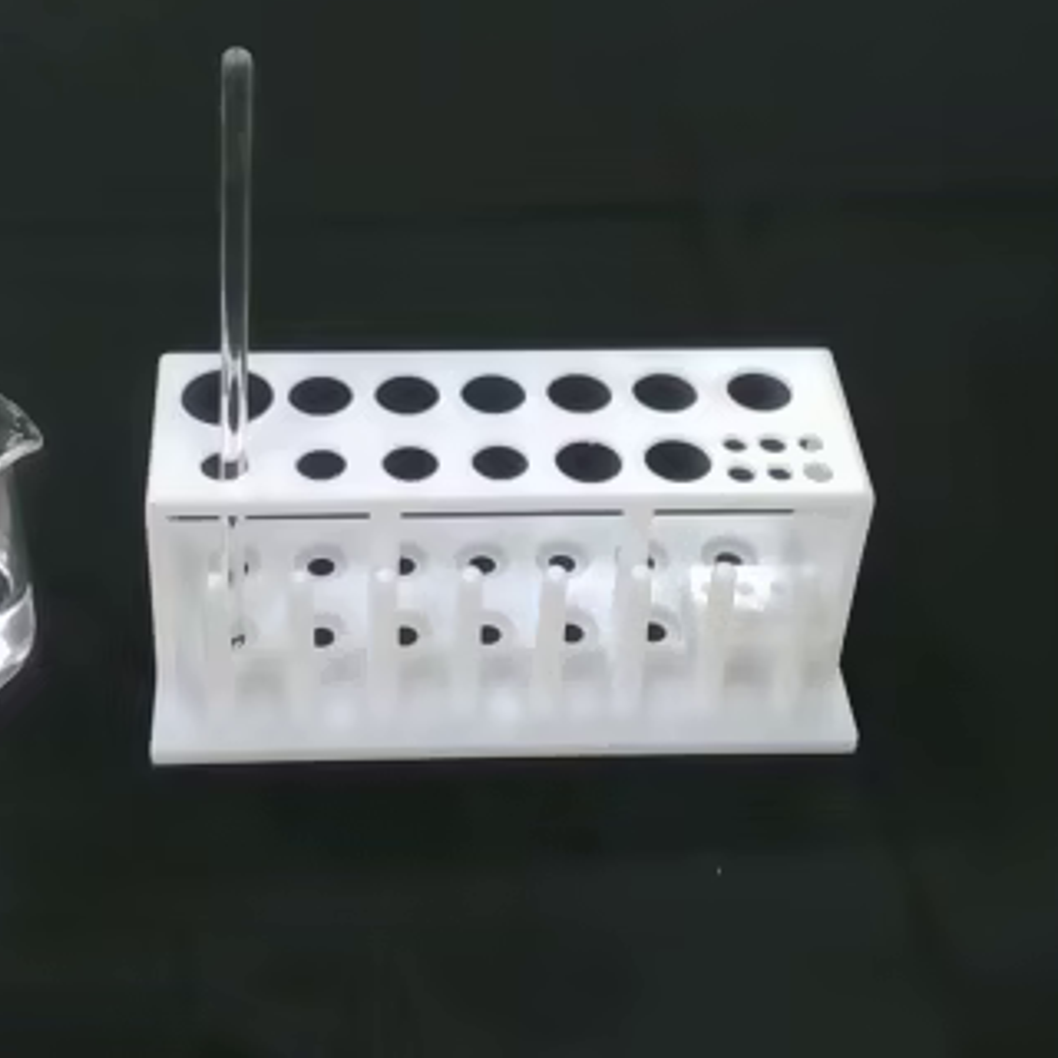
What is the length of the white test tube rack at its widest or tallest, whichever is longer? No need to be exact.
23 cm.
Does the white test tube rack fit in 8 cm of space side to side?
No.
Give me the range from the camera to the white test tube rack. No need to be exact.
65 cm.
